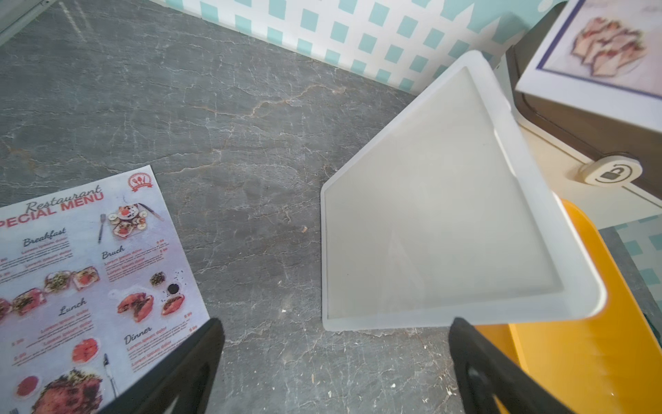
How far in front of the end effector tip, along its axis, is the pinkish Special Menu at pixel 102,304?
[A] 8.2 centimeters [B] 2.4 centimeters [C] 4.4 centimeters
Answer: [A] 8.2 centimeters
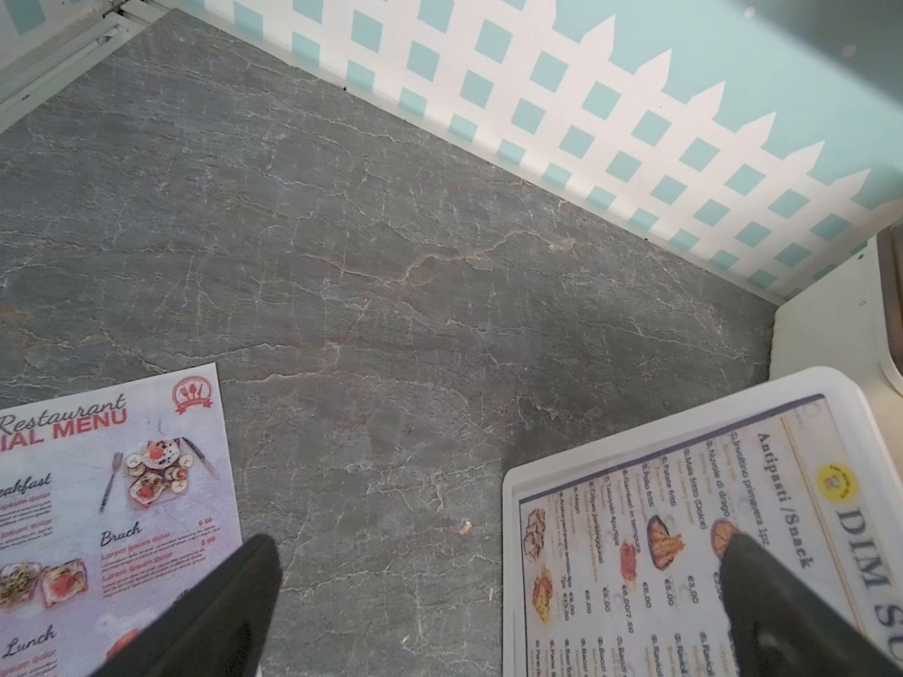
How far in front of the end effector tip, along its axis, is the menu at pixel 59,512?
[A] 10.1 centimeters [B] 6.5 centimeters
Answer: [A] 10.1 centimeters
